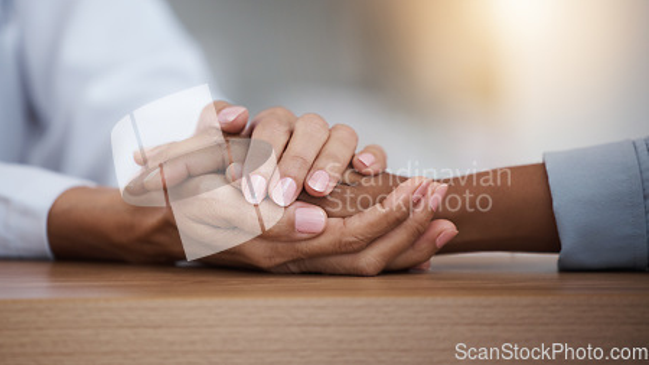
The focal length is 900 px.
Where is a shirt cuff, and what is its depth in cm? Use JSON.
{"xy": [36, 212], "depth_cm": 57.5}
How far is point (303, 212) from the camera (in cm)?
47.3
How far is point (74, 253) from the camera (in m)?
0.572
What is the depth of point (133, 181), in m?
0.514
